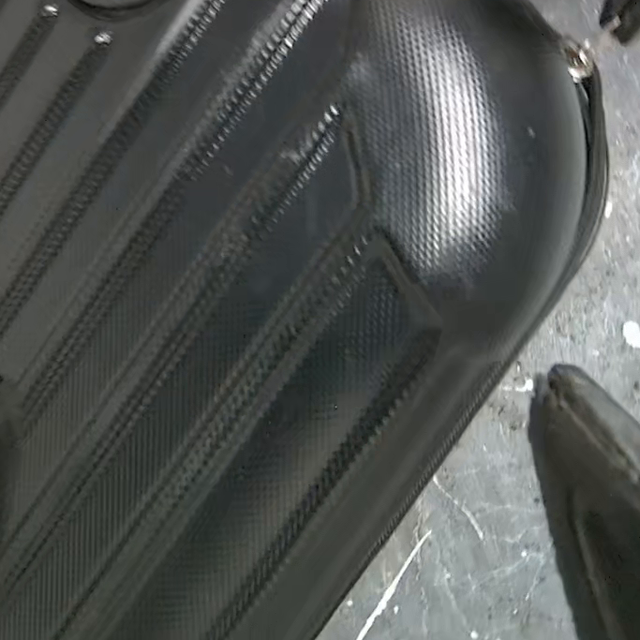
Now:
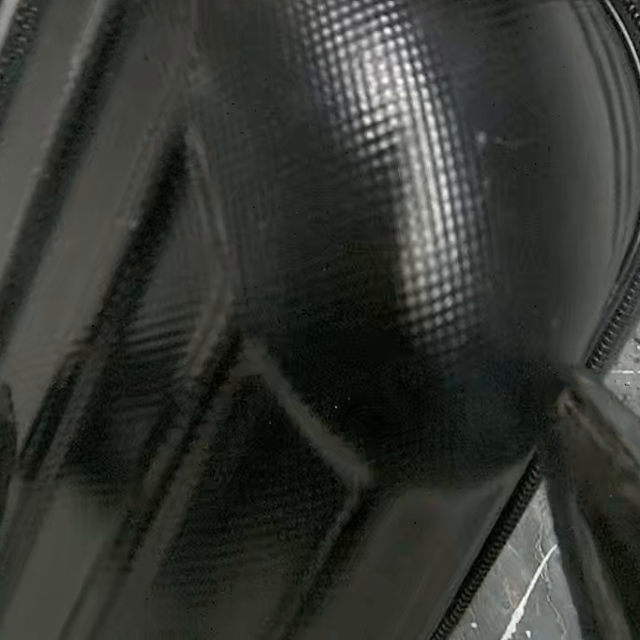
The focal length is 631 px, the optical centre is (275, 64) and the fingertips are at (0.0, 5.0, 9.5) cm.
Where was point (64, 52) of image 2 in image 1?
[240, 39]
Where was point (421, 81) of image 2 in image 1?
[494, 96]
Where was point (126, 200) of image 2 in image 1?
[288, 141]
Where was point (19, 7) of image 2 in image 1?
[192, 1]
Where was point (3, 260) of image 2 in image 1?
[168, 174]
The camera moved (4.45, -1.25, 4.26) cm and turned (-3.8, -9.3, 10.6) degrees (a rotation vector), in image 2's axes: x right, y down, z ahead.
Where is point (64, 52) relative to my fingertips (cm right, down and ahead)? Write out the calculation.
Match in image 1: (240, 39)
Lens distortion: small
With the camera's turn undone = (240, 39) rotated by (3.8, 9.3, -10.6) degrees = (334, -6)
Shift in x = 334 - 64 = 270 px
Pixels from centre = 334 - 275 = 59 px
Depth = (focal length * move right - pixels from centre * move ahead) / shift = (631 * 4.45 - 59 * 4.26) / 270 = (2807.95 - 251.34) / 270 = 2556.61 / 270 = 9.5 cm
Right of the camera = (x - centre x) * depth / focal length = (64 - 275) * 9.5 / 631 = -3.2 cm
Down from the camera = (y - centre y) * depth / focal length = (52 - 64) * 9.5 / 631 = -0.2 cm
Offset = (right, down, depth) - fingertips = (-3.2, -0.2, 9.5) - (0.0, 5.0, 9.5) = (-3.2, -5.2, 0.0) cm
Is that point where the fingertips would close? no
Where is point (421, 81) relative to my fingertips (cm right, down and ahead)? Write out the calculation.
Match in image 1: (494, 96)
Lens distortion: small
With the camera's turn undone = (494, 96) rotated by (3.8, 9.3, -10.6) degrees = (615, 1)
Shift in x = 615 - 421 = 194 px
Pixels from centre = 615 - 275 = 340 px
Depth = (focal length * move right - pixels from centre * move ahead) / shift = (631 * 4.45 - 340 * 4.26) / 194 = (2807.95 - 1448.4) / 194 = 1359.55 / 194 = 7.0 cm
Right of the camera = (x - centre x) * depth / focal length = (421 - 275) * 7.0 / 631 = 1.6 cm
Down from the camera = (y - centre y) * depth / focal length = (81 - 64) * 7.0 / 631 = 0.2 cm
Offset = (right, down, depth) - fingertips = (1.6, 0.2, 7.0) - (0.0, 5.0, 9.5) = (1.6, -4.8, -2.5) cm
Is that point where the fingertips would close? no
